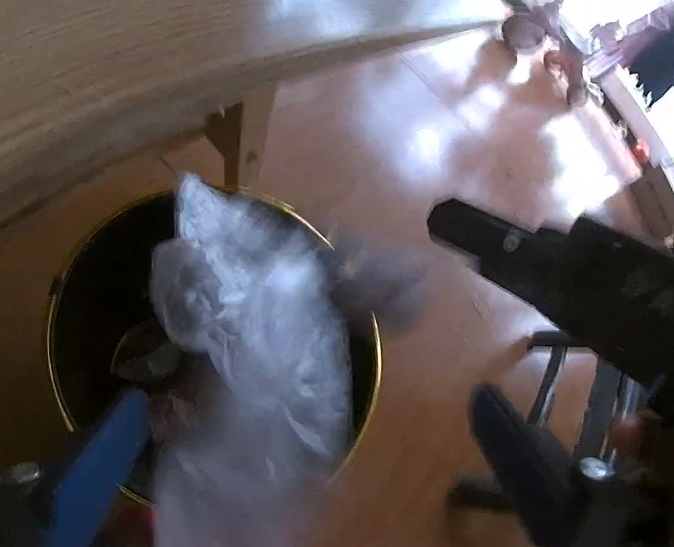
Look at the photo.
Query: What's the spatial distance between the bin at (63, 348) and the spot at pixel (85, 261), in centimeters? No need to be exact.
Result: Best guess: 6 cm.
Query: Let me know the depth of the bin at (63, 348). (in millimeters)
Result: It's 220 mm away.
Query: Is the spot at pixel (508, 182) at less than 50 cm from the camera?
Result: no
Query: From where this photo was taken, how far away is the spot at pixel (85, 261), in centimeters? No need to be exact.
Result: Around 24 cm.
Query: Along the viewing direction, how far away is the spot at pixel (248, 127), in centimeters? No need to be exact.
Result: Somewhere near 33 cm.
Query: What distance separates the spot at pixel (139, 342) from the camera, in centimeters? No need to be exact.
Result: The camera is 38 cm from the spot at pixel (139, 342).
